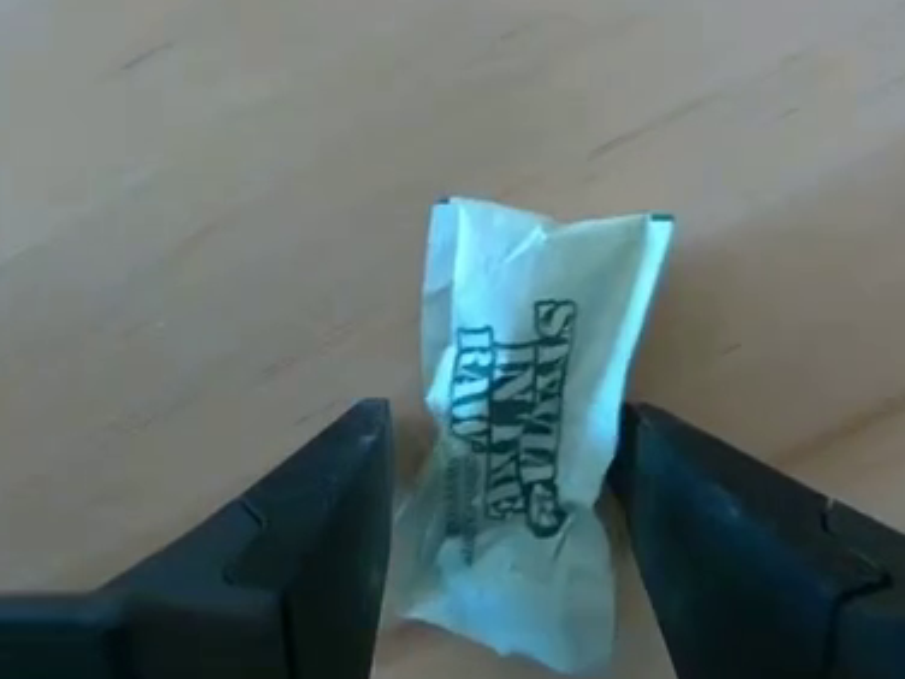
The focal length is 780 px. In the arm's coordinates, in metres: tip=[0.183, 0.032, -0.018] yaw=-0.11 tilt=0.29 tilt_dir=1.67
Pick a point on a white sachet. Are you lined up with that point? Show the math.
White sachet: pixel (537, 287)
Going straight down, the gripper lands at: (511, 435)
Gap right in the picture ≈ 0.003 m
Gap up in the picture ≈ 0.022 m
Picture right, in the arm's axes = (cos(yaw), sin(yaw)) = (cos(-0.11), sin(-0.11)) = (0.994, -0.110)
Picture up, in the arm's axes = (-sin(yaw), cos(yaw)) = (0.110, 0.994)
Move = gap right × picture right + gap up × picture up = 0.003 × (0.994, -0.110) + 0.022 × (0.110, 0.994) = (0.005, 0.022) m
Goal = tip + move = (0.183, 0.032) + (0.005, 0.022) = (0.188, 0.054) m
Distance to move = √(0.005² + 0.022²) = 0.023 m
Lined up (within 0.02 m)? 0.023 ≥ 0.02, so no
